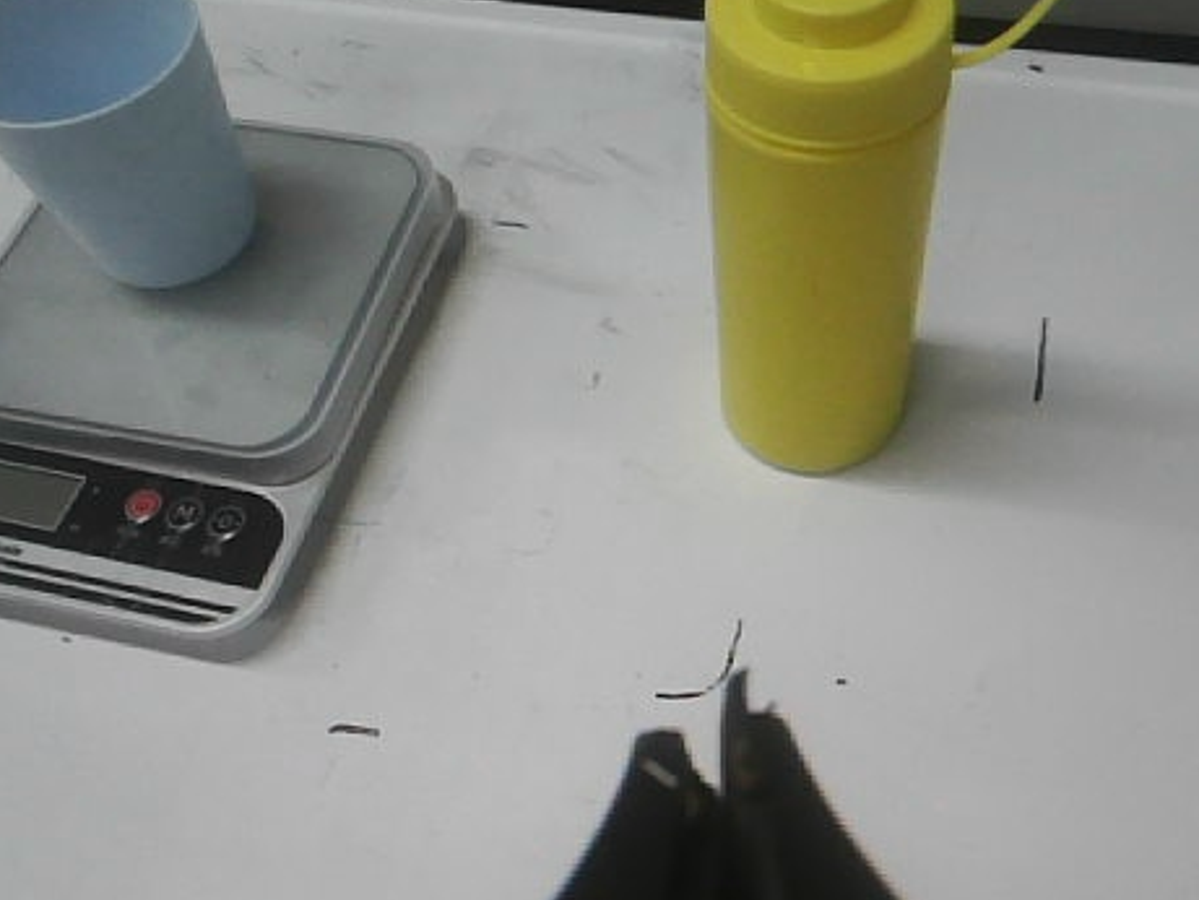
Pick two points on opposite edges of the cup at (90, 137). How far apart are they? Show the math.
True size ≈ 6.4 cm
Edge pixels: (12, 164), (222, 94)
Size in the image = √((222 − 12)² + (164 − 94)²) = 221 px
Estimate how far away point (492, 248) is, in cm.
49.6
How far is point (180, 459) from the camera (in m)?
0.414
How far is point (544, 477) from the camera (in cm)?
43.6
